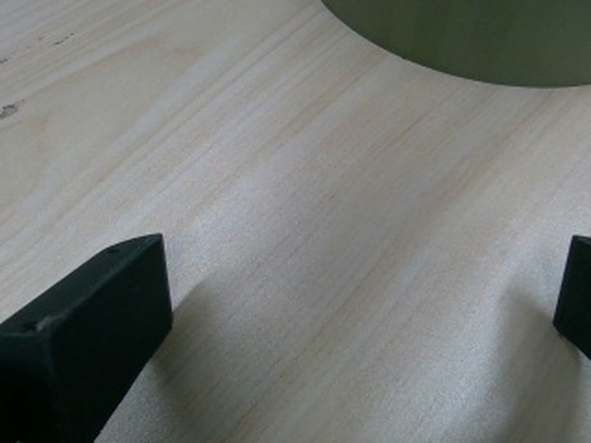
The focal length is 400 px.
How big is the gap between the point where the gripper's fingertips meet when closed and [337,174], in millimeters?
23

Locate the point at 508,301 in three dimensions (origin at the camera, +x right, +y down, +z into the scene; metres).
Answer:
(0.054, 0.020, 0.097)

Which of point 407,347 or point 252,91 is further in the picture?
point 252,91

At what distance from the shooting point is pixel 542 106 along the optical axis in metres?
0.123

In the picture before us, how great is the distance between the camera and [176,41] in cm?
14.7

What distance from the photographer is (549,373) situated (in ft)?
0.292

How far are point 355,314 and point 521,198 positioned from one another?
59 millimetres

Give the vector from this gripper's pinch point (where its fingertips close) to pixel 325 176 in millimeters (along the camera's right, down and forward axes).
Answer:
(-9, -21, 5)

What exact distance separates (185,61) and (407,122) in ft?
0.260

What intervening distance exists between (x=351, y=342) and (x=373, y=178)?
47 mm

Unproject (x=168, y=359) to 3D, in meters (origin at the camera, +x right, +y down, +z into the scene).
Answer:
(-0.030, 0.033, 0.098)

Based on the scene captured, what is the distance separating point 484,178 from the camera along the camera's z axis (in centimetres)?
11.3

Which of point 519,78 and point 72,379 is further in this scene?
point 519,78

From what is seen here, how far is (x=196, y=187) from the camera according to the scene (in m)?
0.119

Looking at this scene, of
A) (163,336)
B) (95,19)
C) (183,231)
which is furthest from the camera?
(95,19)

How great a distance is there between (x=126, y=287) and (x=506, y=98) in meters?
0.124

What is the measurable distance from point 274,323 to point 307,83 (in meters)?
0.080

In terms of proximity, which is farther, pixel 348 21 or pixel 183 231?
pixel 348 21

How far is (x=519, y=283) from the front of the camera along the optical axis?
99 millimetres

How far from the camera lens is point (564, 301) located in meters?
0.086

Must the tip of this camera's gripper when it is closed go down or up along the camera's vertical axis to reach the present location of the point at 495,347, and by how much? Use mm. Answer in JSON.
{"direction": "down", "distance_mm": 23}

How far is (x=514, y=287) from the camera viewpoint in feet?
0.324

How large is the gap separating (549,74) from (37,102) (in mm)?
166

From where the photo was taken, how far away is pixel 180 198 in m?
0.117

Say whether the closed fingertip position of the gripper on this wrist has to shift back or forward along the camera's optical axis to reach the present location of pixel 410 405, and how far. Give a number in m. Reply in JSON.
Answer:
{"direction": "back", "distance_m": 0.024}

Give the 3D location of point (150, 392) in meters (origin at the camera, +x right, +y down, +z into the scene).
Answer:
(-0.033, 0.039, 0.095)

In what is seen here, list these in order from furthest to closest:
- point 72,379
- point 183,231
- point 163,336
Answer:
point 183,231 > point 163,336 > point 72,379
